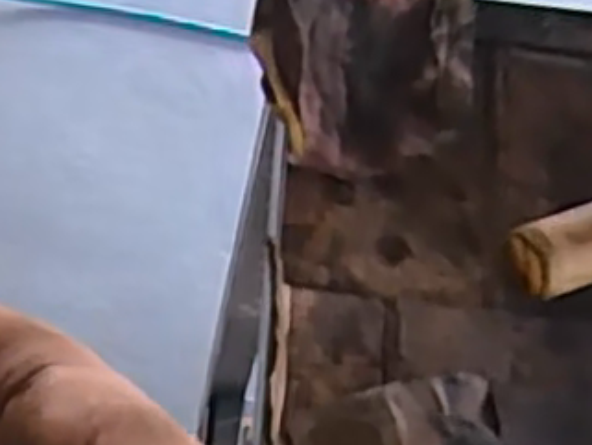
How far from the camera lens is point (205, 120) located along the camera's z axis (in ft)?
5.08

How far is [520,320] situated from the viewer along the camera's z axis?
2.180 ft

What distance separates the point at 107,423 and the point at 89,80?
1.31m

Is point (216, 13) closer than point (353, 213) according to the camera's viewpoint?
No

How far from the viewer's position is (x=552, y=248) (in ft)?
2.12

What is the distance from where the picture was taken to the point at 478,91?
715 millimetres

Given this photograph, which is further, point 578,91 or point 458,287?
point 578,91

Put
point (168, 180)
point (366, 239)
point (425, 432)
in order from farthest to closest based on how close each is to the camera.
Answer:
point (168, 180) → point (366, 239) → point (425, 432)

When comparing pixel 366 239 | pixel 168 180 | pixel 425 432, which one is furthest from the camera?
pixel 168 180

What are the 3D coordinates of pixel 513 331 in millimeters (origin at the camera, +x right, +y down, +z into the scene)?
(121, 61, 658)

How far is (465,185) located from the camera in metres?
0.71

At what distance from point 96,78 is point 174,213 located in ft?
0.72

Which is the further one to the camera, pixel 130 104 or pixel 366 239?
pixel 130 104

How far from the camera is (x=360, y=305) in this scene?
2.143 feet

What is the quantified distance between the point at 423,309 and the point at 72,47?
1065mm

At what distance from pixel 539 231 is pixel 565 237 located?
1.4 cm

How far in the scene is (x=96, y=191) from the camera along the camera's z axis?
1.54 meters

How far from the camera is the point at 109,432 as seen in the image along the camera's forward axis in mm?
308

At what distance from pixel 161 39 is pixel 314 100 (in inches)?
39.36

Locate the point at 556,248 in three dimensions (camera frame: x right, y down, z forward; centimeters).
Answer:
(14.0, 1.5, 64.6)

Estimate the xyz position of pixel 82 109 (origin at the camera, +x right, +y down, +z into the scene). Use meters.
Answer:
(-0.288, -0.151, 1.560)

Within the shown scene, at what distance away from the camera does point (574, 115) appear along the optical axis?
0.74 meters

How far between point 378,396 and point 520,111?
8.37 inches
